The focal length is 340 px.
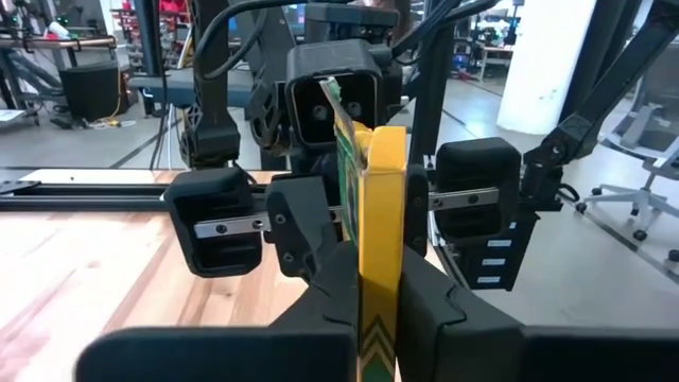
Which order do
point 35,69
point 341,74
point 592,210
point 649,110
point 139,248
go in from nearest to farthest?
1. point 341,74
2. point 139,248
3. point 649,110
4. point 592,210
5. point 35,69

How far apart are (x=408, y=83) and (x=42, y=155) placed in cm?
370.5

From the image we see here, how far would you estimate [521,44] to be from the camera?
3.934 metres

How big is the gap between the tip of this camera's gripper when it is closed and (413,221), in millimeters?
72

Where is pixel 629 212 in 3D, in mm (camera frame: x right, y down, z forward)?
(2192, 138, 2594)

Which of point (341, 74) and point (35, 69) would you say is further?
point (35, 69)

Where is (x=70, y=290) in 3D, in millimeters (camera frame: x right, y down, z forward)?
(-330, 116, 412)

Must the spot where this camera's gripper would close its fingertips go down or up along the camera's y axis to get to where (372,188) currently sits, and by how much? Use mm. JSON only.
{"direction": "up", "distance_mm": 20}

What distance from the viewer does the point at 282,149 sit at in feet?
0.987

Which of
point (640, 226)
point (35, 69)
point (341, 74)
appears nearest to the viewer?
point (341, 74)

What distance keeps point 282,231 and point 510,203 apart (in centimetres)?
12.5

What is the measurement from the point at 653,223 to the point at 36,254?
3305 mm

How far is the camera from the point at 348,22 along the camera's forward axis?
217 mm

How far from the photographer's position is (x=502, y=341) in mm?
42

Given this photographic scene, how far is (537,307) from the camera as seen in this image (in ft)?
5.443

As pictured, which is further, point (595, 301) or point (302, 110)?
point (595, 301)

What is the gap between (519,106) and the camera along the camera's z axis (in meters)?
4.161

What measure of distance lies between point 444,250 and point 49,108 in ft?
16.775

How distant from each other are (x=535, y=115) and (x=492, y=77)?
4.300ft

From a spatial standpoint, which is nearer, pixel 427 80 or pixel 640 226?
pixel 427 80

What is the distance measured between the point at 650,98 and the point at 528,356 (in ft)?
9.404

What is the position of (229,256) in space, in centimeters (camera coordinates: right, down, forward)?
(-6.7, 3.7, 20.4)

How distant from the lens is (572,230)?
7.665 feet

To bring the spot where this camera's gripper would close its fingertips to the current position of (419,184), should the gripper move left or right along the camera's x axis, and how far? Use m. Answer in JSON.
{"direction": "right", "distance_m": 0.027}

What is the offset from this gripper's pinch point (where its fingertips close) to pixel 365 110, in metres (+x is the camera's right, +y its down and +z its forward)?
(0.002, -0.063, 0.070)

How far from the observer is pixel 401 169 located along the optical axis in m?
0.076

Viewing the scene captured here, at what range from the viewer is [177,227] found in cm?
18.3
